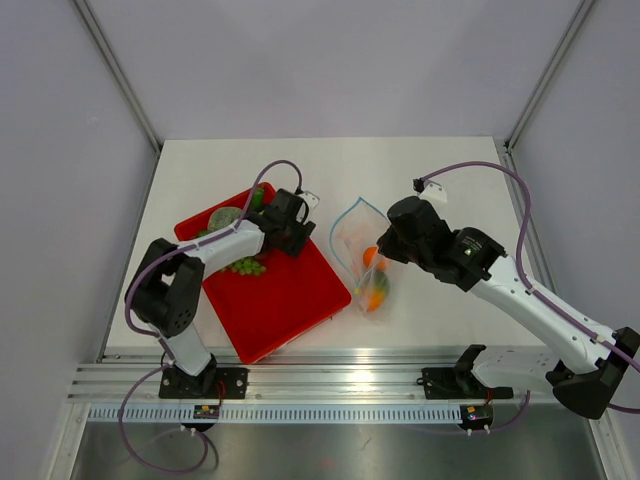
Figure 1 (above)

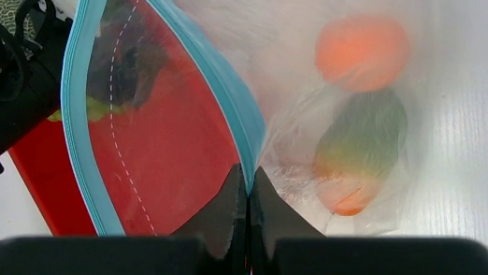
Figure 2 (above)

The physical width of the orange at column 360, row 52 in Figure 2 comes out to 0.08 m.
